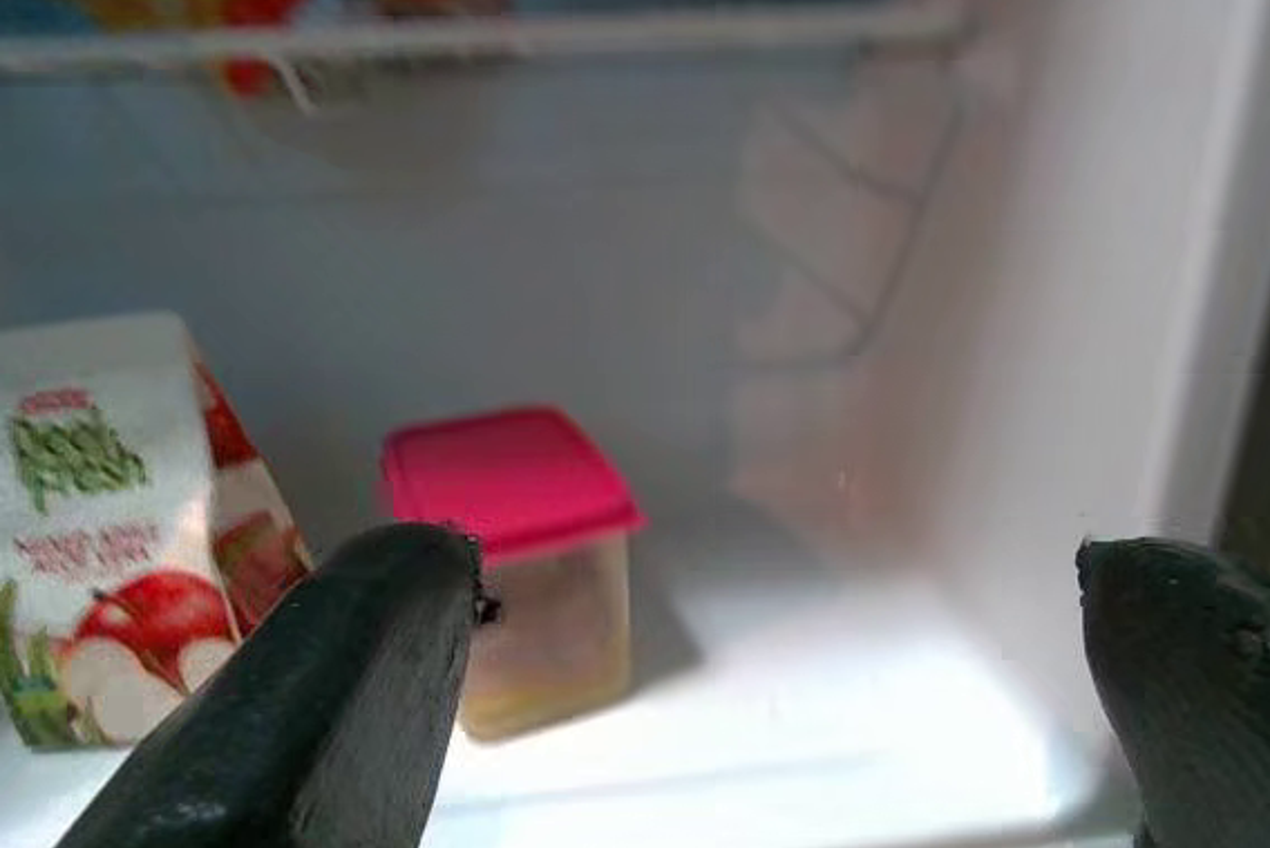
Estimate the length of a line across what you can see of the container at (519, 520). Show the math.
Physical span ≈ 10.4 cm
Edges: (484, 414), (582, 711)
Apparent span = √((582 - 484)² + (711 - 414)²) = 313 px
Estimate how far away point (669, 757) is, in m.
0.259
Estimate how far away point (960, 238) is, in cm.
28.1
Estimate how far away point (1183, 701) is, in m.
0.080
